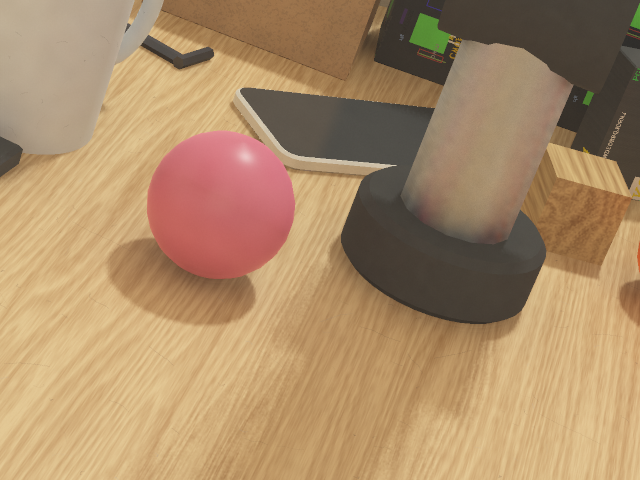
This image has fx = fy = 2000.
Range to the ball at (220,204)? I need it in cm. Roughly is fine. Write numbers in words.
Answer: Eighty-seven centimetres.
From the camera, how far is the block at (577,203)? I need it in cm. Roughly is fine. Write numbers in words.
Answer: One hundred four centimetres.
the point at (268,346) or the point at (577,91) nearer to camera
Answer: The point at (268,346).
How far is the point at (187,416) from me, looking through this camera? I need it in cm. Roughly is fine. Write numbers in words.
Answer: Eighty centimetres.
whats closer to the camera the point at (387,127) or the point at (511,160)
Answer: The point at (511,160).
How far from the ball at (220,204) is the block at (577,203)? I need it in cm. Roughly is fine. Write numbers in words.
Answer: Twenty-five centimetres.
